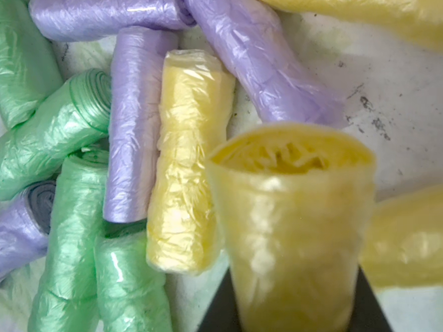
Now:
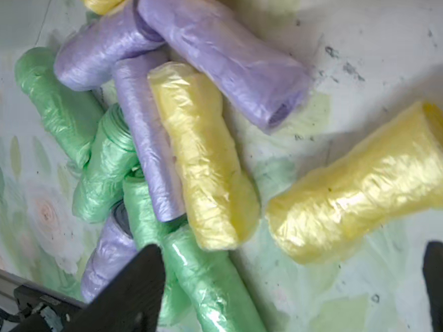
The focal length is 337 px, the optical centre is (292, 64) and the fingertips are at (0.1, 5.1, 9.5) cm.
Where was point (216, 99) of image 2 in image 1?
[228, 106]
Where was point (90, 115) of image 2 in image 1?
[46, 70]
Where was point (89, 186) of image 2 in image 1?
[13, 152]
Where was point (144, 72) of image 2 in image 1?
[157, 48]
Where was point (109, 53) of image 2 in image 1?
[124, 13]
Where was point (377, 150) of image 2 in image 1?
[399, 211]
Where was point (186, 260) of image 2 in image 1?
[123, 275]
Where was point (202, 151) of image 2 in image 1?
[200, 155]
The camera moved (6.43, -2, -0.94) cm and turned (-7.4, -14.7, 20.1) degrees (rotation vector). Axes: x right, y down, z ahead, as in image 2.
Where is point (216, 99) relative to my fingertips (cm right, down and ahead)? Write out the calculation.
In image 1: (228, 106)
Lens distortion: small
With the camera's turn undone = (228, 106) rotated by (7.4, 14.7, -20.1) degrees = (324, 67)
Parallax in x = 324 − 216 = 108 px
Pixels from centre = 324 − 292 = 32 px
Depth = (focal length × move right − pixels from centre × move ahead) / parallax = (337 × 6.43 − 32 × (-0.94)) / 108 = (2166.91 − (-30.08)) / 108 = 2196.99 / 108 = 20.3 cm
Right of the camera = (x − centre x) × depth / focal length = (216 − 292) × 20.3 / 337 = -4.6 cm
Down from the camera = (y − centre y) × depth / focal length = (99 − 64) × 20.3 / 337 = 2.1 cm
From the fingertips = (right, down, depth) − fingertips = (-4.6, 2.1, 20.3) − (0.1, 5.1, 9.5) = (-4.7, -3.0, 10.8) cm
Is that point where the fingertips would close? no
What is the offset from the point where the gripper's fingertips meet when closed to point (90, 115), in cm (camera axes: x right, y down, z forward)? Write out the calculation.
In image 1: (46, 70)
Lens distortion: small
With the camera's turn undone = (46, 70) rotated by (7.4, 14.7, -20.1) degrees = (167, 88)
Parallax in x = 167 − 90 = 77 px
Pixels from centre = 167 − 292 = -125 px
Depth = (focal length × move right − pixels from centre × move ahead) / parallax = (337 × 6.43 − (-125) × (-0.94)) / 77 = (2166.91 − 117.5) / 77 = 2049.41 / 77 = 26.6 cm
Right of the camera ≈ -15.9 cm
Down from the camera ≈ 3.8 cm
From the fingertips = (right, down, depth) − fingertips = (-15.9, 3.8, 26.6) − (0.1, 5.1, 9.5) = (-16.0, -1.3, 17.1) cm
Is that point where the fingertips would close? no
